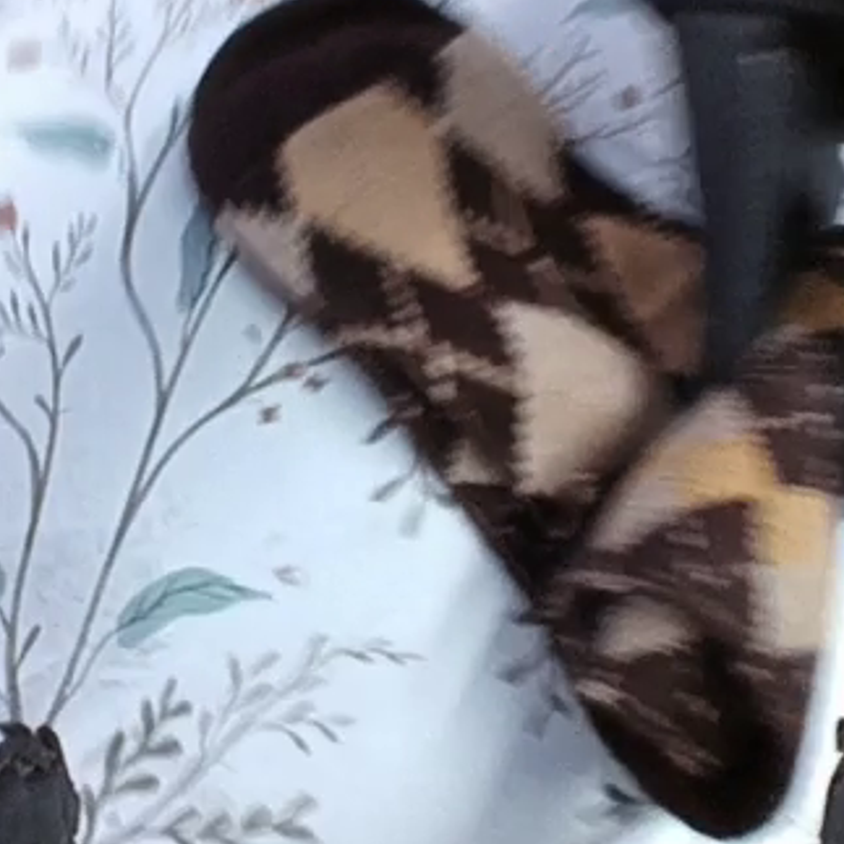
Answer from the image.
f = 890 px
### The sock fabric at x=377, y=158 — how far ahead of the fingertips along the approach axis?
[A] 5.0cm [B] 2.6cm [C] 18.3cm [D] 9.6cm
D

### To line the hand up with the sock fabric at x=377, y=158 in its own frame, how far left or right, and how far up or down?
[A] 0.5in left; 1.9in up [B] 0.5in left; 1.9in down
A

